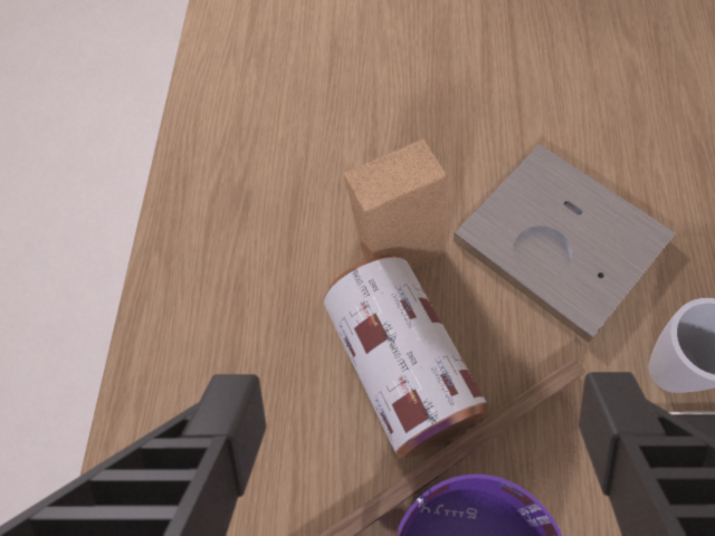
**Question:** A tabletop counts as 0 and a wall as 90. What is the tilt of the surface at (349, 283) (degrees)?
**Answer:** about 23 deg

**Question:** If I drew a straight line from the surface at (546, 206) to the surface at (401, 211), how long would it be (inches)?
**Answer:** about 5.7 in

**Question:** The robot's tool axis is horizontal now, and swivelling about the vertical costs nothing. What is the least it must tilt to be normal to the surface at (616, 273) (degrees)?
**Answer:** about 90 deg

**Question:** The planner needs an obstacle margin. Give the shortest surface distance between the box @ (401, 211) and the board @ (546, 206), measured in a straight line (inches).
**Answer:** about 0.5 in

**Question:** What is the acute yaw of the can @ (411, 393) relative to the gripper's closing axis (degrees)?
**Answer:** about 63 deg

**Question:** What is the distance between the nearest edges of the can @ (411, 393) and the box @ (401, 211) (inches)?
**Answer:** about 0.2 in

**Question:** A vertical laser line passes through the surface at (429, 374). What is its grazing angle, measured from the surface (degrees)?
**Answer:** about 80 deg

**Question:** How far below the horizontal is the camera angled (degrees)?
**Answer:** about 64 deg

